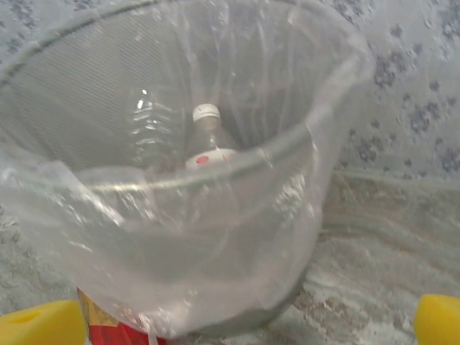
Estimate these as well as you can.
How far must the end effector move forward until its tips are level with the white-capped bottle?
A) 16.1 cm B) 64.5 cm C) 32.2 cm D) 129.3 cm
C) 32.2 cm
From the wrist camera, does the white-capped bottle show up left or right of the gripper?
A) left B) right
A) left
